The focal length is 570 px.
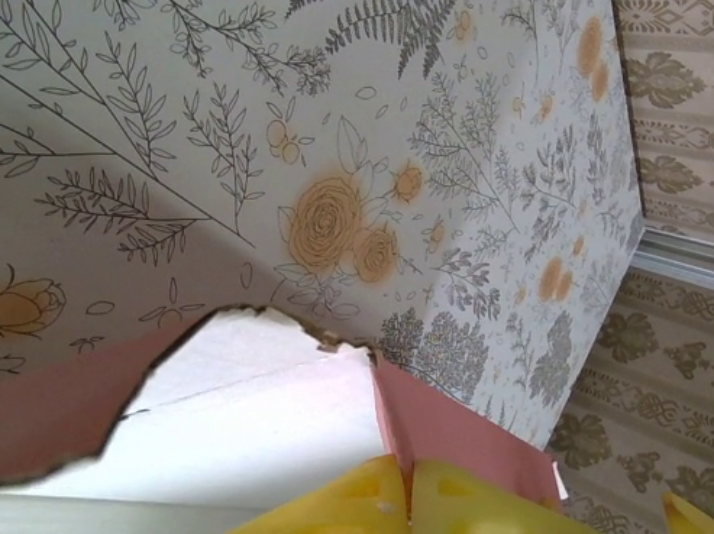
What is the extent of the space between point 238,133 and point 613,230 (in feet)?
1.549

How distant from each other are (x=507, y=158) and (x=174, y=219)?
0.227 metres

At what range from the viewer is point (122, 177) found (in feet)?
0.572

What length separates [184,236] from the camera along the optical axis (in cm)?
19.6

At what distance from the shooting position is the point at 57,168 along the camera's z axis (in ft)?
0.527

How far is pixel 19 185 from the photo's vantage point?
0.155 meters

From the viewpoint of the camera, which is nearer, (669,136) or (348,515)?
(348,515)

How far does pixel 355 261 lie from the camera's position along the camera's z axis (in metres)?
0.267

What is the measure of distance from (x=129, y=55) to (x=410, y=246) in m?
0.169

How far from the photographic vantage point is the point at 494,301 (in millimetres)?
396

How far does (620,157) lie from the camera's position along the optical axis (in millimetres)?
509

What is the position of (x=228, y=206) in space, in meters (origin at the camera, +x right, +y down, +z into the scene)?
(-0.046, -0.022, 0.206)

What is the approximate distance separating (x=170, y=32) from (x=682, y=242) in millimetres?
660

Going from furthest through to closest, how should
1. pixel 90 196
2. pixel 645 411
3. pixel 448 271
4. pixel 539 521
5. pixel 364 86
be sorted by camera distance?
pixel 645 411 > pixel 448 271 > pixel 364 86 > pixel 90 196 > pixel 539 521

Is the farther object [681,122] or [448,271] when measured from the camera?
[681,122]

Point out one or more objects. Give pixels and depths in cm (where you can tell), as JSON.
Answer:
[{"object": "flowered counter", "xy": [368, 109], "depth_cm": 24.4}, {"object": "paper box", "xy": [252, 420]}]

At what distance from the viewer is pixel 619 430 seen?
2.064 feet

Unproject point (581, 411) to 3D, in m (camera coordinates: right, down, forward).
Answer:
(0.272, 0.176, 0.659)
